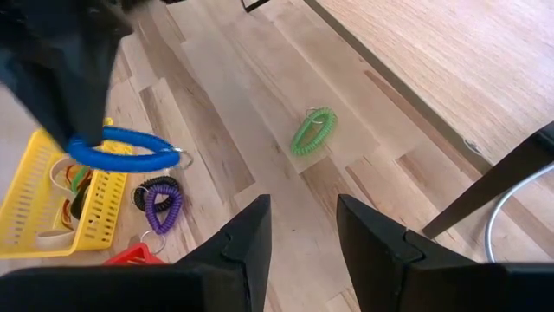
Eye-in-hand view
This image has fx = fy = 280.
<question>Would a robot that believes the purple coil @ [164, 190] is further right than the green coil @ [324, 115] in this view be mistaken?</question>
<answer>yes</answer>
<question>If the gripper pushed the purple coil @ [164, 190] sideways away from itself, which way would the purple coil @ [164, 190] slide, right or left, from the camera's view?</question>
<answer>left</answer>
<question>When a scanner sweeps this picture from top to bottom, does it reach the green coil @ [324, 115] later than the purple coil @ [164, 190]?</question>
<answer>no</answer>
